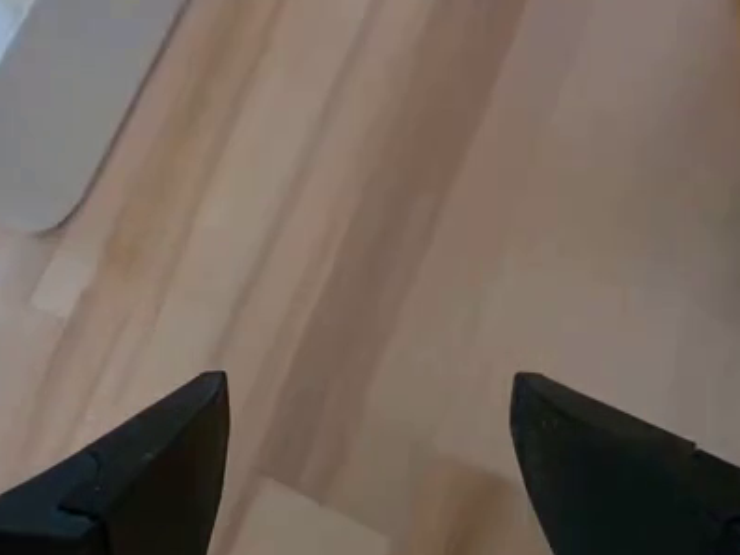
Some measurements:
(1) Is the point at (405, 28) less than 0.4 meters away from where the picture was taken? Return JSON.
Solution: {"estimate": true}
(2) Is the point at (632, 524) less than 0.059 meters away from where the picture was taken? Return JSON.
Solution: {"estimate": false}
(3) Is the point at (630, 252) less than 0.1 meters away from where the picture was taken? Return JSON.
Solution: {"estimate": false}
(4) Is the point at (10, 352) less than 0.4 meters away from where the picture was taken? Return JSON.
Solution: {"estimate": true}
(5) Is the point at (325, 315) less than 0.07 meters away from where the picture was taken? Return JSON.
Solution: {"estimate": false}
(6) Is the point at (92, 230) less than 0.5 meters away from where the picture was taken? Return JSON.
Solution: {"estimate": true}
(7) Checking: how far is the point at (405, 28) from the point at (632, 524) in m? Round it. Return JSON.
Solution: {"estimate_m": 0.18}
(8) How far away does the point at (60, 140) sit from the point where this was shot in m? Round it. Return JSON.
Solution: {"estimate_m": 0.21}
